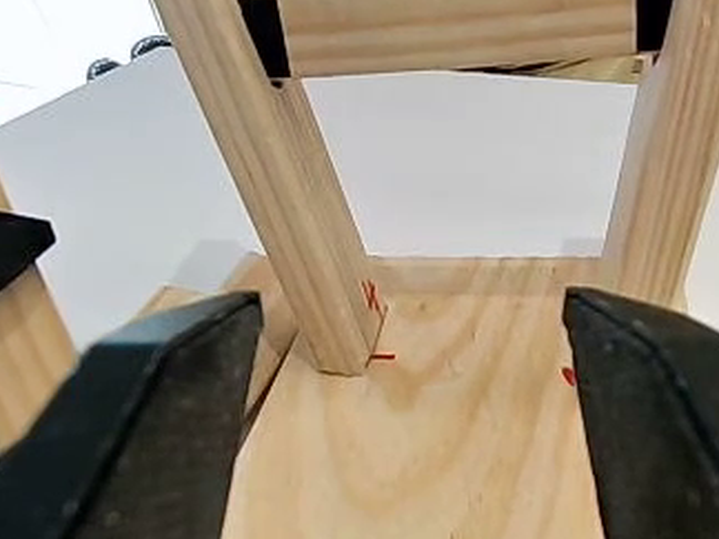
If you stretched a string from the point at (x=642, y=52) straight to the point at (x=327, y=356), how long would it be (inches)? Somewhere around 5.3 in.
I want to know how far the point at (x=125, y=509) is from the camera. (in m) About 0.064 m from the camera.
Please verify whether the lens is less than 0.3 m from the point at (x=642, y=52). yes
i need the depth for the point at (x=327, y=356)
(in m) That's 0.232 m.
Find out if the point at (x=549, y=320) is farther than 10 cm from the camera yes
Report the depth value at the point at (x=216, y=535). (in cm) It's about 8.9 cm away.
